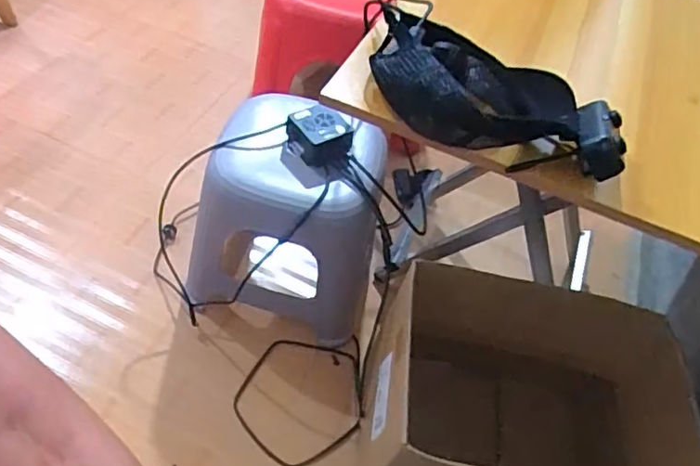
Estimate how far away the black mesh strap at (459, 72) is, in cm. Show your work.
Edge pixels: (373, 54), (576, 141)
Physical size ≈ 24.2 cm
Apparent size = √((576 - 373)² + (141 - 54)²) = 221 px
Focal length ≈ 580 px
Distance from the camera = focal length × physical size / apparent size = 580 × 24.2 / 221 = 63.5 cm
